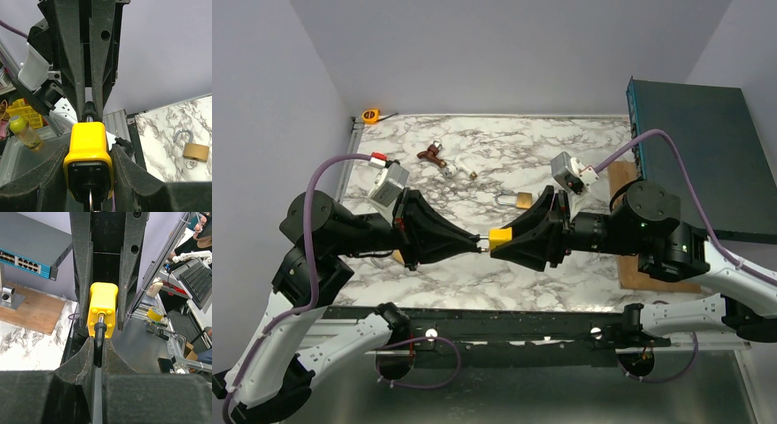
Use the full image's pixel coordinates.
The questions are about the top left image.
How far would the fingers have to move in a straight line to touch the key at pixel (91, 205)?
roughly 4.9 cm
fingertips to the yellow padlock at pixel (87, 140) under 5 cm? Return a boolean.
true
